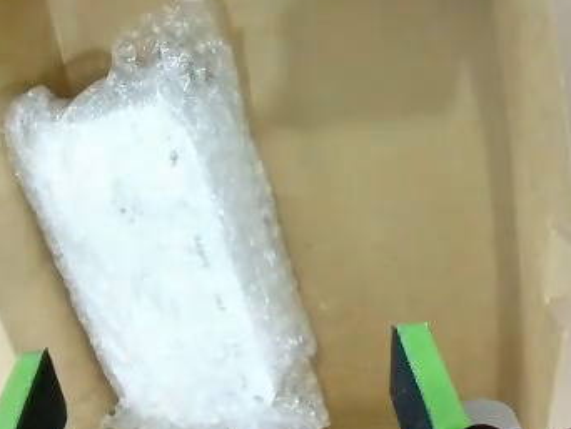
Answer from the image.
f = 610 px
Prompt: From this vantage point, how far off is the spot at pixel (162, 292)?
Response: That's 218 millimeters.

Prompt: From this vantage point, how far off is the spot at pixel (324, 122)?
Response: That's 235 millimeters.

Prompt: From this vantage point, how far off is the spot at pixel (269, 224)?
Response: That's 235 millimeters.

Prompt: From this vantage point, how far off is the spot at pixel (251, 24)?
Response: That's 225 millimeters.

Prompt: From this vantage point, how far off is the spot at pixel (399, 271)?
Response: That's 254 millimeters.

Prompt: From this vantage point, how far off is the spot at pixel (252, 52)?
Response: That's 230 millimeters.

